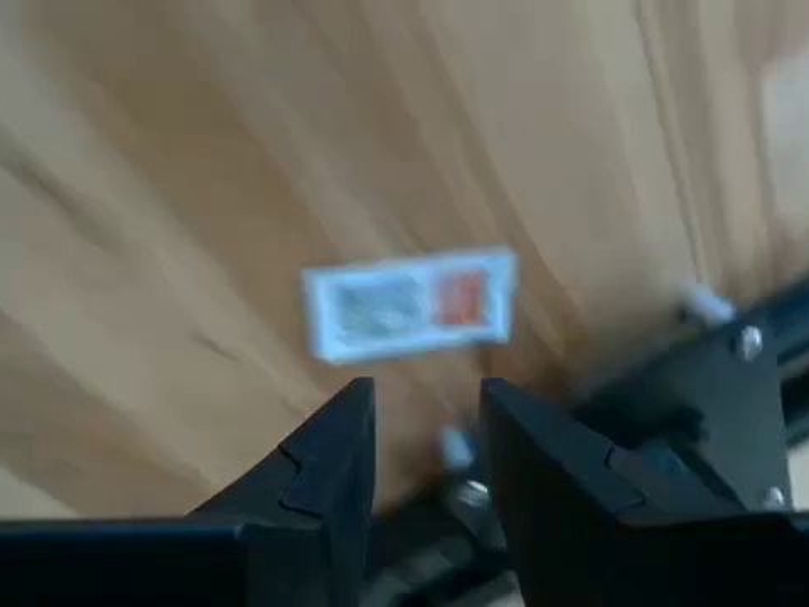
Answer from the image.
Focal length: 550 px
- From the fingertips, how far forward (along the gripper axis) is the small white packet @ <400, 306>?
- 8.7 cm
